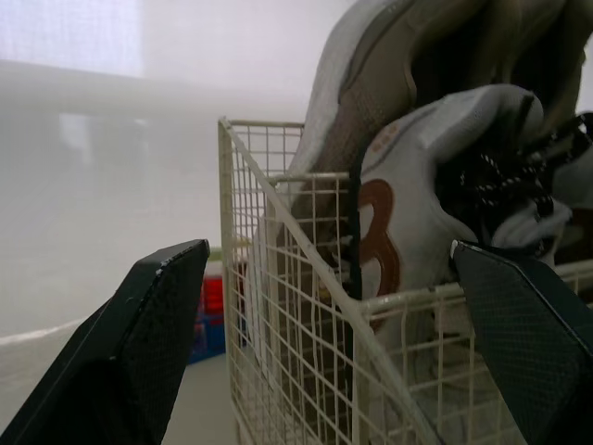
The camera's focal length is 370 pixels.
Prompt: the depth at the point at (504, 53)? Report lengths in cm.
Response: 18.6 centimeters, roughly.

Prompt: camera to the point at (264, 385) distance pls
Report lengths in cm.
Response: The depth is 20.2 centimeters.

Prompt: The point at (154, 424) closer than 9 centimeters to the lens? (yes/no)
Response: Yes.

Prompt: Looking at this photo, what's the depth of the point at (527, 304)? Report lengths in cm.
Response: It's 6.9 centimeters away.

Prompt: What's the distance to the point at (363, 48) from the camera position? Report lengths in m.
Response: Roughly 0.206 meters from the viewpoint.

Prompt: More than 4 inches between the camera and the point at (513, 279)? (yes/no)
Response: No.

